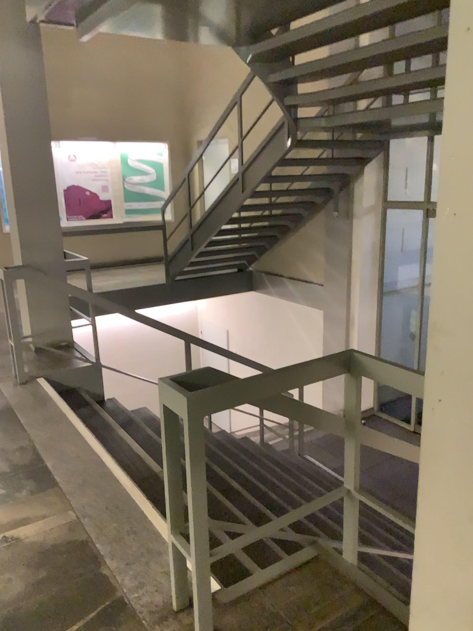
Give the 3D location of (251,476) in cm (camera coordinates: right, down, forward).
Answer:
(12, 125, 391)

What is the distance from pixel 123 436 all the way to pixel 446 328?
2889 mm

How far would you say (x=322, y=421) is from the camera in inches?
81.1

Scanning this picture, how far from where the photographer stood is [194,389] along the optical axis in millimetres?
1727

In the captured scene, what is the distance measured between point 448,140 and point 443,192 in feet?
0.33

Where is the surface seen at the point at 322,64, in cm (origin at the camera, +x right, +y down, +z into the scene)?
(67, -187, 399)

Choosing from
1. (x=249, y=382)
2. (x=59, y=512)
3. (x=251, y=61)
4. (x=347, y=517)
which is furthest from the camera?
(x=251, y=61)

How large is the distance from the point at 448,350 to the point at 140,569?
5.34 feet

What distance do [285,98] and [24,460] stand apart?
3.65 meters

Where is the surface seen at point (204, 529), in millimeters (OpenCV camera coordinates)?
(-102, 726, 1712)

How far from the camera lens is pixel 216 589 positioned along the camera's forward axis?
1937 mm

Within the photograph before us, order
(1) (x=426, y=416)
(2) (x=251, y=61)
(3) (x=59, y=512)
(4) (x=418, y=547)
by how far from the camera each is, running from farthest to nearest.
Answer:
(2) (x=251, y=61), (3) (x=59, y=512), (4) (x=418, y=547), (1) (x=426, y=416)

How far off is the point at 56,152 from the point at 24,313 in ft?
5.13

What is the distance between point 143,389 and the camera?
4613 mm

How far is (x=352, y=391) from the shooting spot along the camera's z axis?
6.39 ft

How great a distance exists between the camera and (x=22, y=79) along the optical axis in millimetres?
4488

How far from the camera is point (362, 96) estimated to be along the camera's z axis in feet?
13.5

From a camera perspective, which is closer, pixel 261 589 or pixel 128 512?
pixel 261 589

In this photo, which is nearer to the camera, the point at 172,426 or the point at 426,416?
the point at 426,416

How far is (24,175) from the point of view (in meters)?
4.53

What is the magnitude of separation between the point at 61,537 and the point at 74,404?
1663 millimetres

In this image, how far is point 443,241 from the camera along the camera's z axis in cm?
108

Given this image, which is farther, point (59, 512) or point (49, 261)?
point (49, 261)
